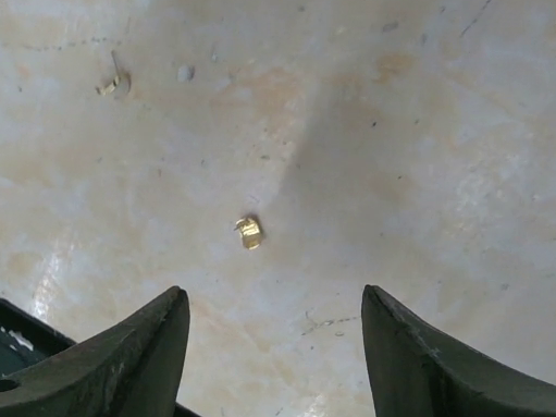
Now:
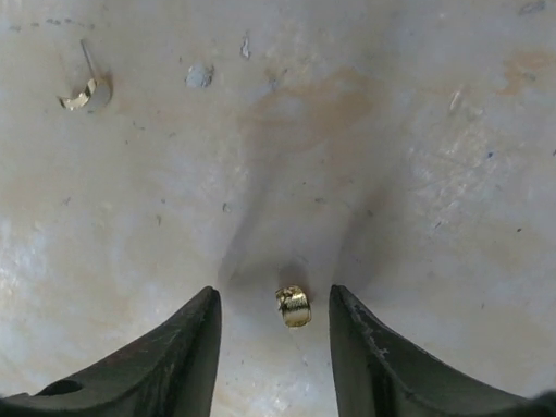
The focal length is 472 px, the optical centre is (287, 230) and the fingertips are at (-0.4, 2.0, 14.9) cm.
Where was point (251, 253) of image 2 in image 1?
[220, 195]
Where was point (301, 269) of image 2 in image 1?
[254, 206]
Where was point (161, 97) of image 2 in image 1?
[161, 87]
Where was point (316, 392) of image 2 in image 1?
[269, 305]
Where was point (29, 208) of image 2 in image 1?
[75, 165]
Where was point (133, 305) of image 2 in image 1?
[141, 237]
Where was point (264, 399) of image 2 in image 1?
[233, 311]
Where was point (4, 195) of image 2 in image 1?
[59, 156]
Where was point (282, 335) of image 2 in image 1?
[243, 258]
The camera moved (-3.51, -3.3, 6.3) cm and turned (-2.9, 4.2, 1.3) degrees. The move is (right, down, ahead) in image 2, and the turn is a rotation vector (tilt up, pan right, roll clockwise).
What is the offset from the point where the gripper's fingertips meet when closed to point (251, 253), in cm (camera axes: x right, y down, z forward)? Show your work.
In image 1: (220, 195)
Lens distortion: small
Corrected for the turn = (220, 195) rotated by (2.9, -4.2, -1.3) degrees = (183, 172)
Shift in y = 172 - 253 = -81 px
Pixels from centre = 172 - 230 = -58 px
Depth = (focal length × move down - pixels from centre × move ahead) / shift = (472 × (-3.3) - (-58) × 6.3) / (-81) = (-1557.6 - (-365.4)) / (-81) = -1192.2 / (-81) = 14.7 cm
Right of the camera = (x - centre x) × depth / focal length = (251 - 287) × 14.7 / 472 = -1.1 cm
Down from the camera = (y - centre y) × depth / focal length = (253 - 230) × 14.7 / 472 = 0.7 cm
From the fingertips = (right, down, depth) - fingertips = (-1.1, 0.7, 14.7) - (-0.4, 2.0, 14.9) = (-0.7, -1.3, -0.2) cm
Is that point where the fingertips would close? maybe
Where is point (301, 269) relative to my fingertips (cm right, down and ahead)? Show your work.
In image 1: (254, 206)
Lens distortion: small
Corrected for the turn = (254, 206) rotated by (2.9, -4.2, -1.3) degrees = (218, 183)
Shift in y = 183 - 269 = -86 px
Pixels from centre = 183 - 230 = -47 px
Depth = (focal length × move down - pixels from centre × move ahead) / shift = (472 × (-3.3) - (-47) × 6.3) / (-86) = (-1557.6 - (-296.1)) / (-86) = -1261.5 / (-86) = 14.7 cm
Right of the camera = (x - centre x) × depth / focal length = (301 - 287) × 14.7 / 472 = 0.4 cm
Down from the camera = (y - centre y) × depth / focal length = (269 - 230) × 14.7 / 472 = 1.2 cm
From the fingertips = (right, down, depth) - fingertips = (0.4, 1.2, 14.7) - (-0.4, 2.0, 14.9) = (0.8, -0.8, -0.2) cm
Is that point where the fingertips would close? maybe
